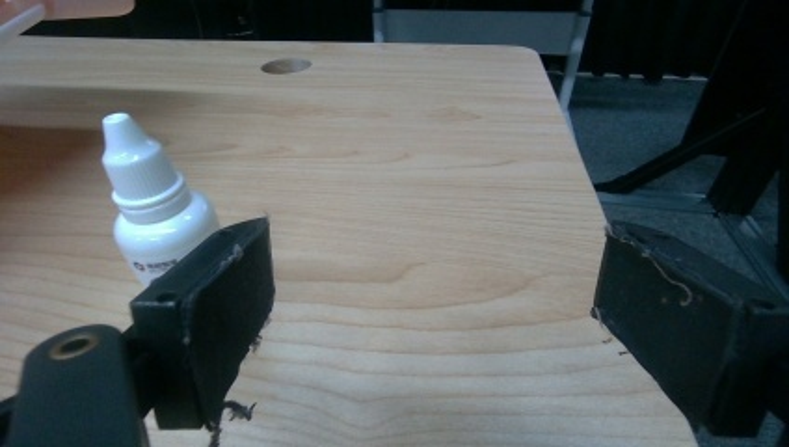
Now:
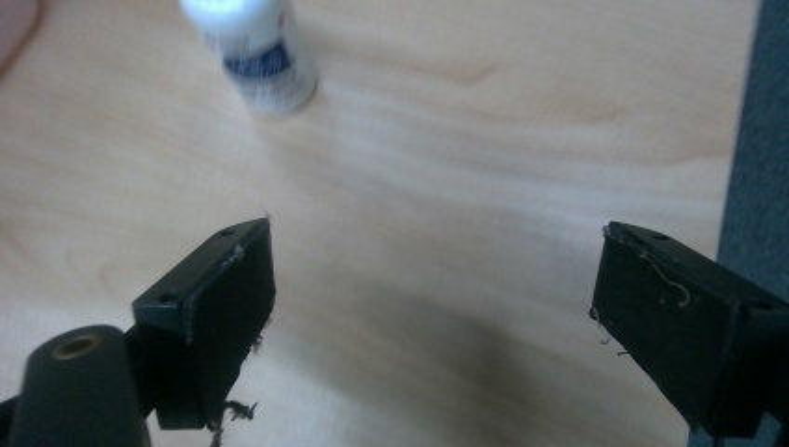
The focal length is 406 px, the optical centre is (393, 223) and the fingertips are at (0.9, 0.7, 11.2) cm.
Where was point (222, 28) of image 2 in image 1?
[151, 254]
